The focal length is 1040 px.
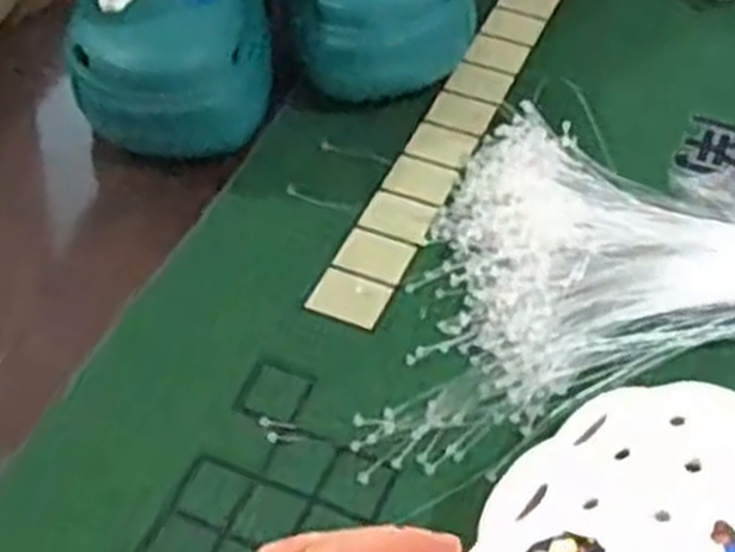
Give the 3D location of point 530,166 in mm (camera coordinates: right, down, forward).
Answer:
(88, -59, 555)

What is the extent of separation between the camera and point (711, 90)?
62.6cm

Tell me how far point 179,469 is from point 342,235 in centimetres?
15.6

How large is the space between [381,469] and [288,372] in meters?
0.073

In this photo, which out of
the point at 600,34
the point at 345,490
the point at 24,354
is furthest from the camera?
the point at 600,34

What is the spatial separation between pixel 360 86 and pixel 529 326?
183 millimetres

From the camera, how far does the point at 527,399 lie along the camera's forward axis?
491 millimetres

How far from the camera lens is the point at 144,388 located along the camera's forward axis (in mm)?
513

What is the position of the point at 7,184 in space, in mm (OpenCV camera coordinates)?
(-203, -53, 609)

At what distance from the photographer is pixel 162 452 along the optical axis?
0.490 metres

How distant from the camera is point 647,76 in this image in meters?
0.629

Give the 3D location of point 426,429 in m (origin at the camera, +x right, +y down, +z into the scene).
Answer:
(0.028, 0.071, 0.487)

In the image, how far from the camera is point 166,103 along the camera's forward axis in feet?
1.879

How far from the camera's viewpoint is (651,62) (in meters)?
0.637

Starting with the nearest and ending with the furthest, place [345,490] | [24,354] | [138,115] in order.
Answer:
[345,490] < [24,354] < [138,115]

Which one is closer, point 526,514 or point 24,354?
point 526,514

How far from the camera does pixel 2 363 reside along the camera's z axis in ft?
1.717

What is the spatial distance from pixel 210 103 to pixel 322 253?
0.105 m

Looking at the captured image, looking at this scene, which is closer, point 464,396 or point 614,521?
point 614,521

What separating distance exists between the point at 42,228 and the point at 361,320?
18.7 cm

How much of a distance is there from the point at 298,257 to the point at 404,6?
0.526 feet

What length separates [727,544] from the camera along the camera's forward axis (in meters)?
0.353
